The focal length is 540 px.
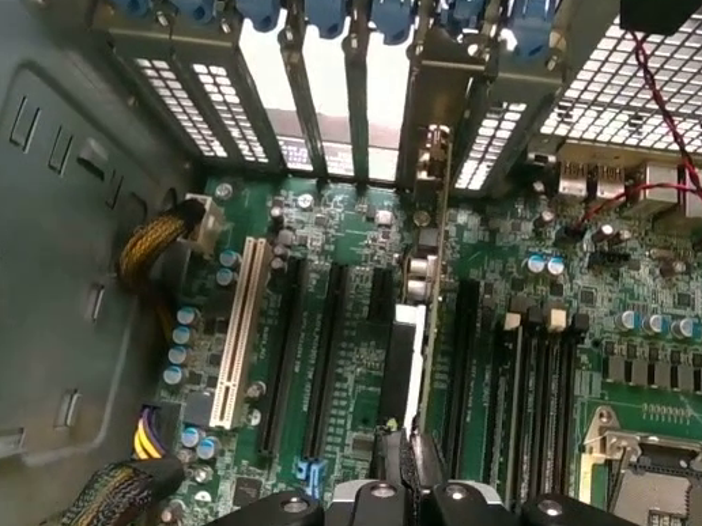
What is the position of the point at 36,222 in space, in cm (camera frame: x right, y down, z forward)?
(-9.5, -1.2, 16.2)

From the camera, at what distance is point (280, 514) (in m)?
0.098

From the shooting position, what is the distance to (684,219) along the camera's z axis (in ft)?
0.777

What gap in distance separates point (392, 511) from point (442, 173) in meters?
0.134

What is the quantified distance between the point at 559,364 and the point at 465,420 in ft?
0.165

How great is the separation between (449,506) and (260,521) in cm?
3.5

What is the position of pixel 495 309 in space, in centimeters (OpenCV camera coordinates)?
(6.9, 2.2, 25.4)

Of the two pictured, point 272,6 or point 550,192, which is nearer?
point 272,6

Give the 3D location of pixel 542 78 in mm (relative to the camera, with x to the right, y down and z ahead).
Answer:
(59, -57, 160)

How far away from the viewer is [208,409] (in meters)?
0.244

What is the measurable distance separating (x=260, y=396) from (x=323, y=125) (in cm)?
12.2

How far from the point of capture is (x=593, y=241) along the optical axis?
258mm

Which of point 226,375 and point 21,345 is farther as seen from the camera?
point 226,375

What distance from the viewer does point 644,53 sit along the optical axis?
151 millimetres

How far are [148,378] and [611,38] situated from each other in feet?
0.758

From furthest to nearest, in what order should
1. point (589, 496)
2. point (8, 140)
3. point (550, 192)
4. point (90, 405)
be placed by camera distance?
1. point (550, 192)
2. point (589, 496)
3. point (90, 405)
4. point (8, 140)

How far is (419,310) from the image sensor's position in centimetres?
18.2

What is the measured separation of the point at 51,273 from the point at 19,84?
59 millimetres

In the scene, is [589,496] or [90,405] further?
[589,496]

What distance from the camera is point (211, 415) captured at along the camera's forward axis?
23.4 cm

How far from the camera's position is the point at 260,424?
242 millimetres

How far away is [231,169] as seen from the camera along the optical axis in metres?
0.273

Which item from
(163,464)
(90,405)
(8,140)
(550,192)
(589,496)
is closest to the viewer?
(8,140)
